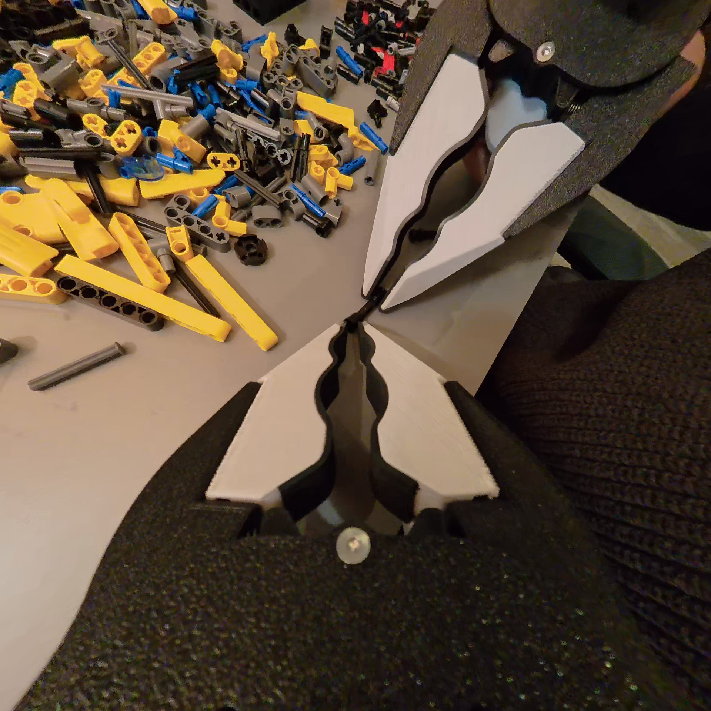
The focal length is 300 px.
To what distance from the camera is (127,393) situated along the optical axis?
123 millimetres

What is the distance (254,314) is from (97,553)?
0.11 metres

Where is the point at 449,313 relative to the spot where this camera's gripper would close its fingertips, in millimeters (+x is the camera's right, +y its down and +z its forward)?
(56, -11, 26)

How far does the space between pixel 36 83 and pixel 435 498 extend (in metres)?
0.24

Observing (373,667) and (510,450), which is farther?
(510,450)

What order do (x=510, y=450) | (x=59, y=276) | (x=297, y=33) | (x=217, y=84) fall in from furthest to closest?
1. (x=297, y=33)
2. (x=217, y=84)
3. (x=59, y=276)
4. (x=510, y=450)

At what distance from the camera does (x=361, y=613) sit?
4.4cm

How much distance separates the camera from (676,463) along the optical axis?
10.1cm

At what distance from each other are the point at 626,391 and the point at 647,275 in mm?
307

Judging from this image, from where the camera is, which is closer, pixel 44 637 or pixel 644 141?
pixel 44 637

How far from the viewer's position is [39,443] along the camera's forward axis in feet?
0.36

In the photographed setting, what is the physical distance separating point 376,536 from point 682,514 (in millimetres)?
108

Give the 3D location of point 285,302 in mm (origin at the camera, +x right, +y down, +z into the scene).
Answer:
(-36, -27, 153)

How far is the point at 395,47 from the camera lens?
0.22 metres

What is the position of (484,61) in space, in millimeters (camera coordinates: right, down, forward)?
(52, -119, 120)

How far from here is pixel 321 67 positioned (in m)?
0.19

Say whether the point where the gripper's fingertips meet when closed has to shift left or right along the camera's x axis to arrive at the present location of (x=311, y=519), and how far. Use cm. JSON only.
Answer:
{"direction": "left", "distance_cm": 1.9}

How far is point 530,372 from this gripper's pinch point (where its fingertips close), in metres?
0.11

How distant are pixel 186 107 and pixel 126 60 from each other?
1.41 inches

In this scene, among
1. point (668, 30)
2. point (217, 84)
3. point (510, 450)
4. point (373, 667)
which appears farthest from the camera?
point (217, 84)

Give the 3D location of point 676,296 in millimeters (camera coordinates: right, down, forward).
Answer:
(165, -30, 153)

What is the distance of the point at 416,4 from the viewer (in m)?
0.25

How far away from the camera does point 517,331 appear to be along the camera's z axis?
20.8 cm

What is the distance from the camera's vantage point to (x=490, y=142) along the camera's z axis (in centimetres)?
14.3

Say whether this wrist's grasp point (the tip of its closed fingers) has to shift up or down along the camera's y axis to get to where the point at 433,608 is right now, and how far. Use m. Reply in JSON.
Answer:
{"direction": "down", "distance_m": 0.052}

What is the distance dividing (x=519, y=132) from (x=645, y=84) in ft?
0.13
